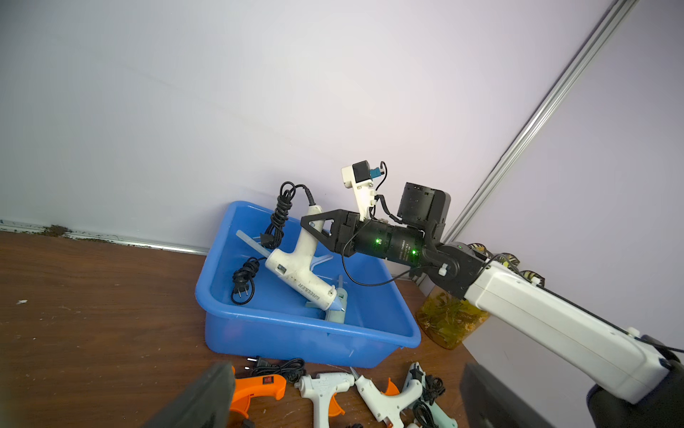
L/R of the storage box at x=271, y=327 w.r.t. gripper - Left.
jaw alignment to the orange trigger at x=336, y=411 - Left by 10mm / down by 332mm.
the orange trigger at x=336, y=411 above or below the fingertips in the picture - Below.
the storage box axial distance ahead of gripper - 195mm.
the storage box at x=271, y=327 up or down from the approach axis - Down.
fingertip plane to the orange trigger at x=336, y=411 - 162mm.
